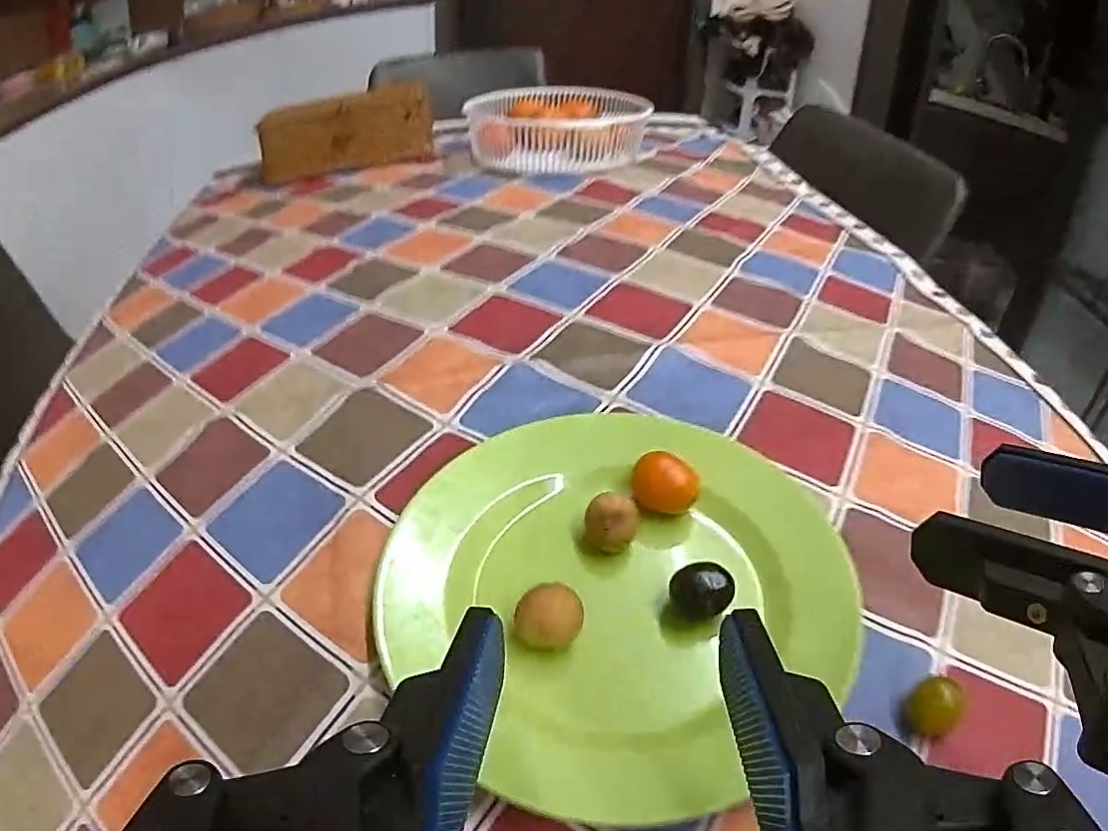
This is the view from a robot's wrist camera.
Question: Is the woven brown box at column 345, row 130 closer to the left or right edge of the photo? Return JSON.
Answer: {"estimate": "left"}

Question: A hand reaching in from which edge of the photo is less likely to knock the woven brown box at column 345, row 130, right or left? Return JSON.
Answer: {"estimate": "right"}

